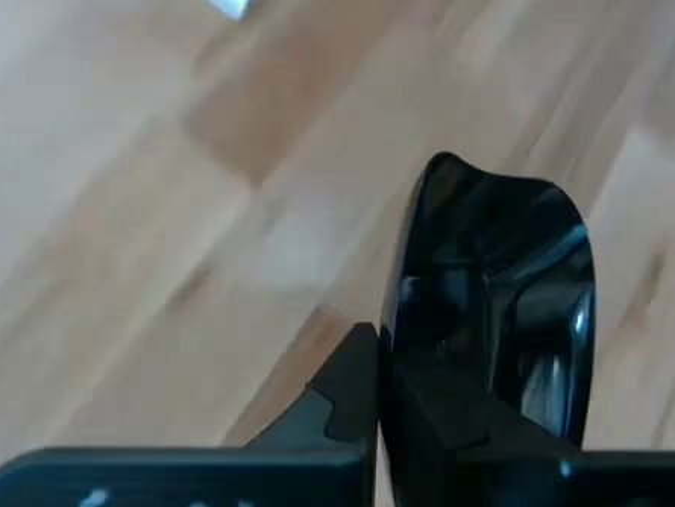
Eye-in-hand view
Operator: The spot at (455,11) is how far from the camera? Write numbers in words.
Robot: two hundred thirty-two millimetres
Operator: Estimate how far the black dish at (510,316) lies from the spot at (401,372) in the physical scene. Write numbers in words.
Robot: forty-seven millimetres
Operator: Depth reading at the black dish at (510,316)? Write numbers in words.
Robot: one hundred sixteen millimetres
